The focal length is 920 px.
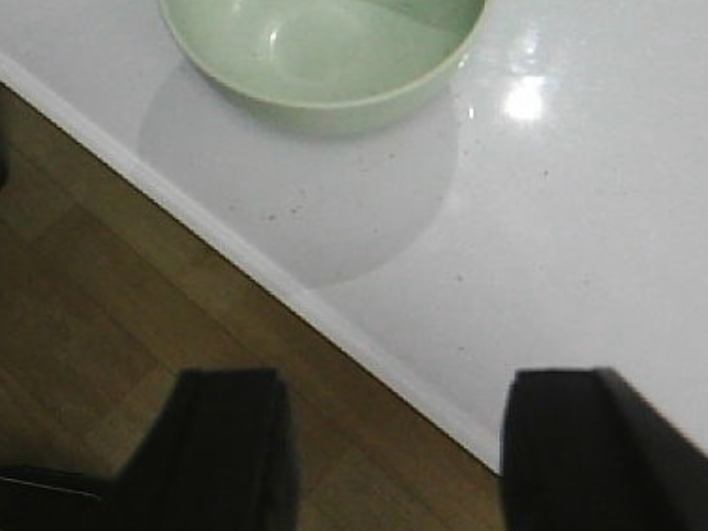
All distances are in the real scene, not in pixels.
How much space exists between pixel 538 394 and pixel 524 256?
276 mm

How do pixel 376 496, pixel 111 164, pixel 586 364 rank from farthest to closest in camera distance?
pixel 376 496 > pixel 111 164 > pixel 586 364

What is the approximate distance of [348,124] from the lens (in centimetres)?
35.7

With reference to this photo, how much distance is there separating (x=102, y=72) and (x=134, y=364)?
77.9 centimetres

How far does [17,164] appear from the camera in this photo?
1.260 m

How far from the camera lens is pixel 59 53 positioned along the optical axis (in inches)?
16.47

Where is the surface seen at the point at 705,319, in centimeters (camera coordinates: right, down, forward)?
(13.7, 2.1, 36.3)

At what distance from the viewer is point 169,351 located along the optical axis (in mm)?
1153

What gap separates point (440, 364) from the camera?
1.176ft

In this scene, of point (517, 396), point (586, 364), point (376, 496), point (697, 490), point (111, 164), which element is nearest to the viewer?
point (697, 490)

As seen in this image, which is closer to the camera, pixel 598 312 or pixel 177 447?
pixel 177 447

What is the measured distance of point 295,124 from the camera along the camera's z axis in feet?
1.184

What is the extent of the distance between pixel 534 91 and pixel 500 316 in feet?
0.352

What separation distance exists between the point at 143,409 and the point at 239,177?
79.0cm

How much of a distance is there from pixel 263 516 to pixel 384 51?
1.109ft

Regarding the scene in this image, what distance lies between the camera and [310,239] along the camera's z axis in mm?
380

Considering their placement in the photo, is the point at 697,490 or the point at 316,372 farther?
the point at 316,372

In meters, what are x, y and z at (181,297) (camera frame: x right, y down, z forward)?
(-0.218, 0.039, 1.181)

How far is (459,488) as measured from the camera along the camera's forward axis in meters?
1.081

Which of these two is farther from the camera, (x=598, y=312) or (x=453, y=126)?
(x=453, y=126)

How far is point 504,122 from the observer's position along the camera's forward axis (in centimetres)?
39.8

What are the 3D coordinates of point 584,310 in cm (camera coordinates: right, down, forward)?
(9.1, 1.8, 36.5)

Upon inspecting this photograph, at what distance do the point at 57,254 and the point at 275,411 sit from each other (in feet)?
3.838
